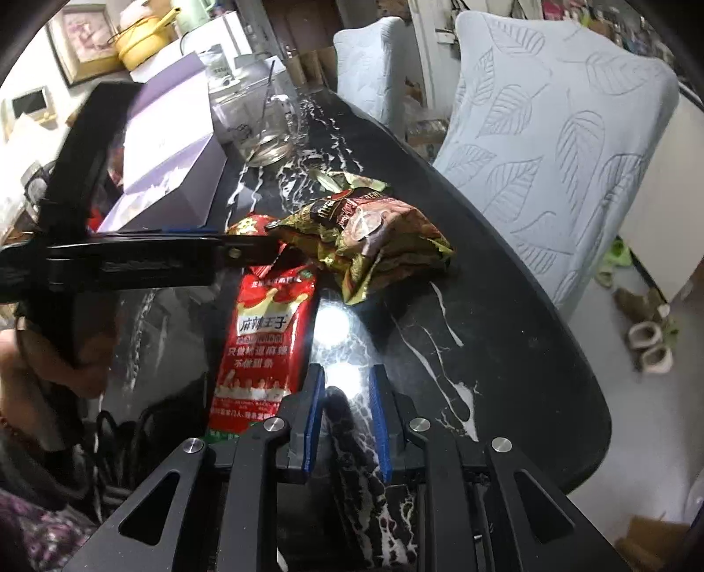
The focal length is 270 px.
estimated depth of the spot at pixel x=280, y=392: 0.126 m
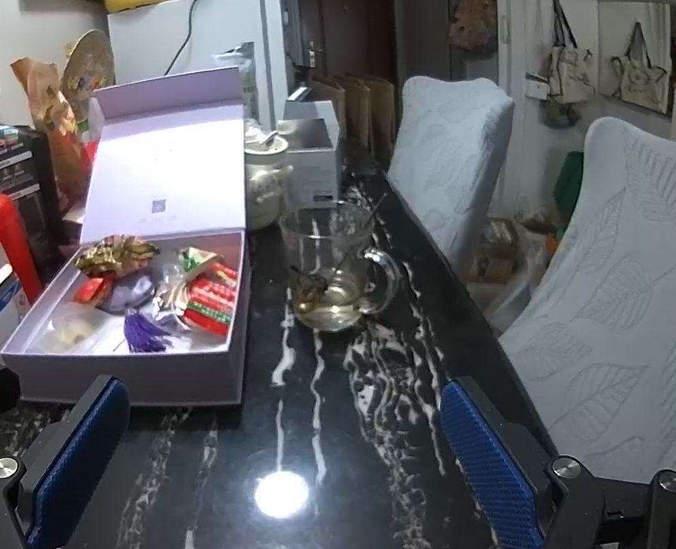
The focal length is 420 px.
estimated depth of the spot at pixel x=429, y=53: 3.091 m
